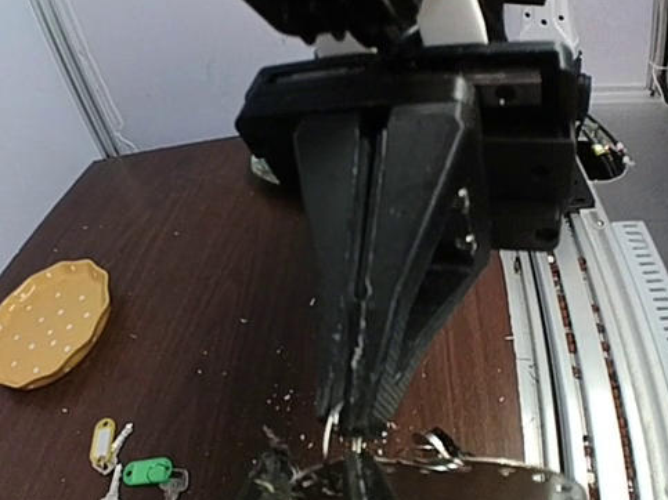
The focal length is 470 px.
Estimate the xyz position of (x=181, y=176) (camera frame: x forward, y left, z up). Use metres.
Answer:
(0.681, 0.233, 0.113)

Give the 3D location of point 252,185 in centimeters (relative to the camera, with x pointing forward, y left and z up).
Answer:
(61.8, 11.0, 8.7)

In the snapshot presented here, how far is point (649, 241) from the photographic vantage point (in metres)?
0.40

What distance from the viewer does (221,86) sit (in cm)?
75.7

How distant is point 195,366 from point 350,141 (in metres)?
0.35

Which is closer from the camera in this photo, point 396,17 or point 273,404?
point 396,17

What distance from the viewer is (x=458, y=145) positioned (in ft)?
0.33

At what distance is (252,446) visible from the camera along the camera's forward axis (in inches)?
13.28

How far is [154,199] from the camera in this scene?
0.65 meters

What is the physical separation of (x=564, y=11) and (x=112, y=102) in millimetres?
788

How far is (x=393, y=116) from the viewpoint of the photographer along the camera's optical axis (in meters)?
0.11

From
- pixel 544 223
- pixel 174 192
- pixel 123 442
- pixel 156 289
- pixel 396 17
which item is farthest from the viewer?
pixel 174 192

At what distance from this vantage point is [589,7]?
1.835 feet

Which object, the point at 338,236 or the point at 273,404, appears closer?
the point at 338,236

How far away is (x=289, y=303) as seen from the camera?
0.45 m

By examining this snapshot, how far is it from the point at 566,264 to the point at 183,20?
26.37 inches

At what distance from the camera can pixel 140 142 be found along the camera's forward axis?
0.86m

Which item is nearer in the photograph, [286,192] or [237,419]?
[237,419]

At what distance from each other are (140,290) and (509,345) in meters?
0.39

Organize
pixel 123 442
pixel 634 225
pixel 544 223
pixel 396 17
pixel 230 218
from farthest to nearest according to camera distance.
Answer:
pixel 230 218
pixel 634 225
pixel 123 442
pixel 544 223
pixel 396 17

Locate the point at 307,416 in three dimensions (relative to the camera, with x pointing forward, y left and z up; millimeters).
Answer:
(350, 20, -131)

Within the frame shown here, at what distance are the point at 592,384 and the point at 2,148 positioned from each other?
834 millimetres

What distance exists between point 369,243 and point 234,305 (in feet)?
1.22
